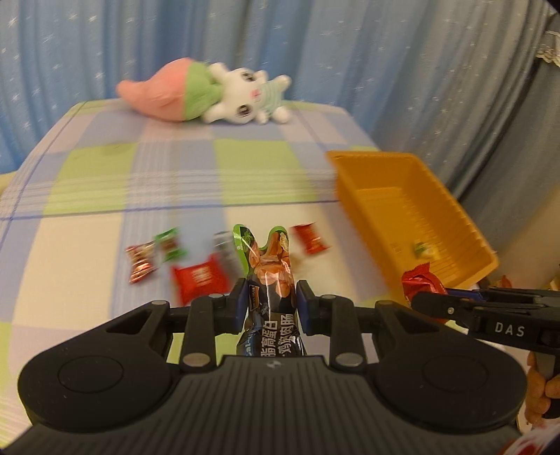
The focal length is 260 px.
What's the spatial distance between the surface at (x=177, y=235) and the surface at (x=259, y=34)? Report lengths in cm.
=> 58.9
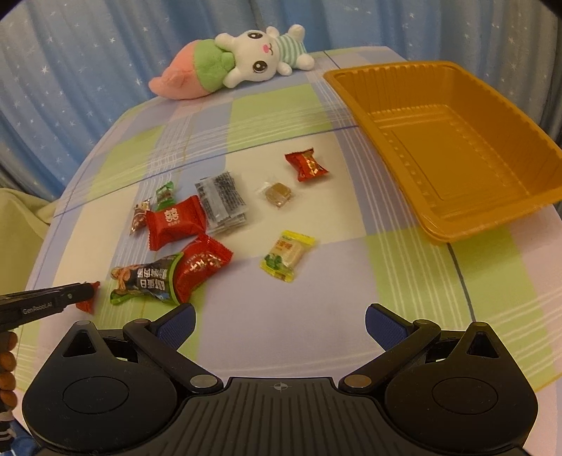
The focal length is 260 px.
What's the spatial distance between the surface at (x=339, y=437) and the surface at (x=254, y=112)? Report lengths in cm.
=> 43.7
